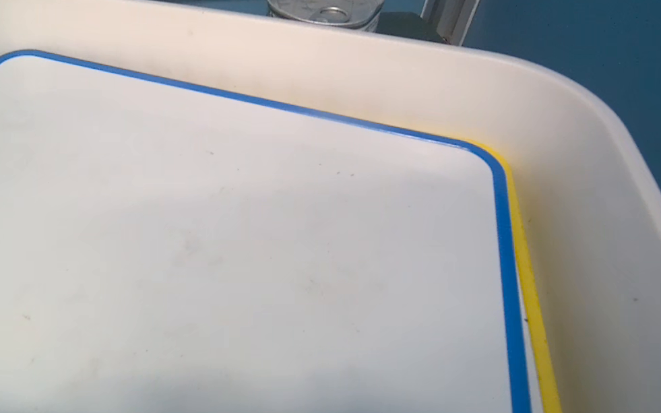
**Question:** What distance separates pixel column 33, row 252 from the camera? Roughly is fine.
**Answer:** 6in

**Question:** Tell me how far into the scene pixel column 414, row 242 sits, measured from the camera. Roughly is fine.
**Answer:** 9in

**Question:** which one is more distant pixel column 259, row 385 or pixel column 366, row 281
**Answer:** pixel column 366, row 281

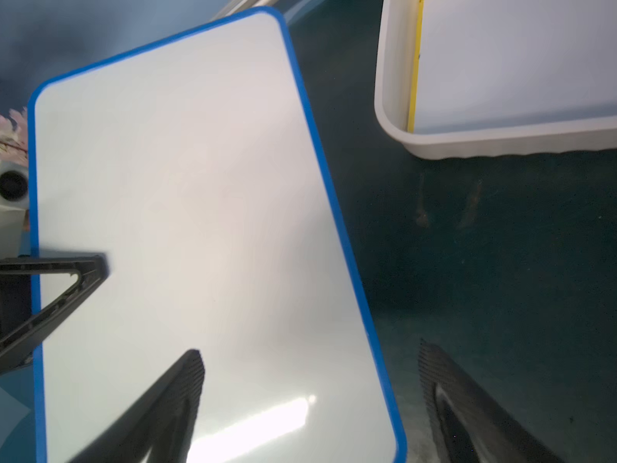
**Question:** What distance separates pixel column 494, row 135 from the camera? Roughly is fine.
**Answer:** 8in

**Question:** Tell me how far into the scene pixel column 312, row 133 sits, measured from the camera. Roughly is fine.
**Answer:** 7in

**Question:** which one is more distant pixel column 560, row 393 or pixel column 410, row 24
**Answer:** pixel column 410, row 24

